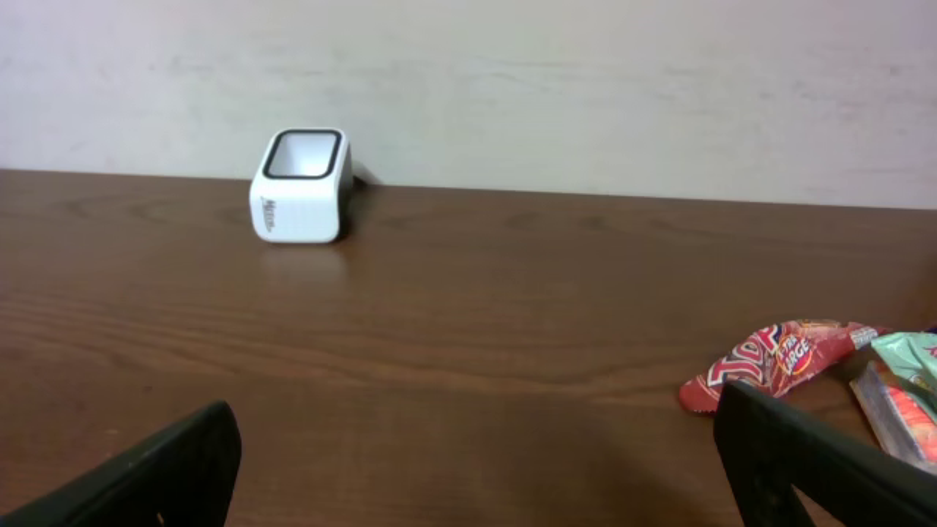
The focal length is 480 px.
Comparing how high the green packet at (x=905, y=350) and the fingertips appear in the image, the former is higher.
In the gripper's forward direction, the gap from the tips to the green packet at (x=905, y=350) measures 16 centimetres.
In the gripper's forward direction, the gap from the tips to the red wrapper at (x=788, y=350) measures 20 centimetres.
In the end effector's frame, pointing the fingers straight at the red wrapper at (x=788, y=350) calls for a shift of 22 centimetres to the right and 12 centimetres down.
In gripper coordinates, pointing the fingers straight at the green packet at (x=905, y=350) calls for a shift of 26 centimetres to the right and 9 centimetres down.
